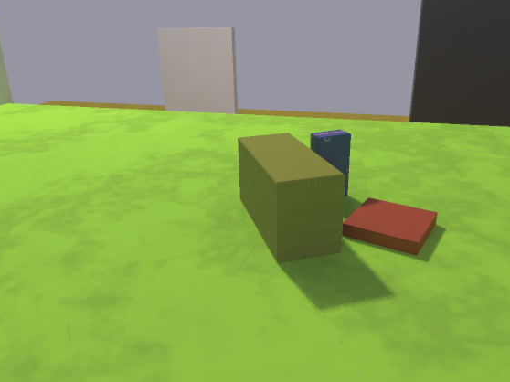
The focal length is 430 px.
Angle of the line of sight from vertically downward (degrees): 67
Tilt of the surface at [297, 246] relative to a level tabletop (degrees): 90
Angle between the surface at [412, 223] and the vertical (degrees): 90
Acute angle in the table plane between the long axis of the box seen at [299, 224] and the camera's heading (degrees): 14
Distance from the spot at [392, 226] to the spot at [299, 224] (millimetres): 73
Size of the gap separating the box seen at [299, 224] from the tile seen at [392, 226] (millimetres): 11
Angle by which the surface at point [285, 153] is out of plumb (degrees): 90
